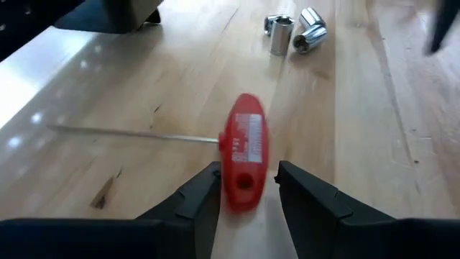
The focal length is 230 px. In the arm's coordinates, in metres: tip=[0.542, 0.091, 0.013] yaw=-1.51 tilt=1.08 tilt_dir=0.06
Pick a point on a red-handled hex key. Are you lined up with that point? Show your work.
Red-handled hex key: at (244, 147)
Going straight down, the gripper lands at: (252, 172)
Error right in the picture: about -0.004 m
Error up in the picture: about 0.013 m
Picture right, in the arm's axes = (cos(yaw), sin(yaw)) = (cos(-1.51), sin(-1.51)) = (0.061, -0.998)
Picture up, in the arm's axes = (-sin(yaw), cos(yaw)) = (0.998, 0.061)
Move = error right * picture right + error up * picture up = -0.004 * (0.061, -0.998) + 0.013 * (0.998, 0.061) = (0.013, 0.005) m
New position = tip + move = (0.542, 0.091) + (0.013, 0.005) = (0.555, 0.096) m
Distance to move = sqrt(0.013^2 + 0.005^2) = 0.014 m
Lined up (within 0.02 m)? 0.014 < 0.02, so yes
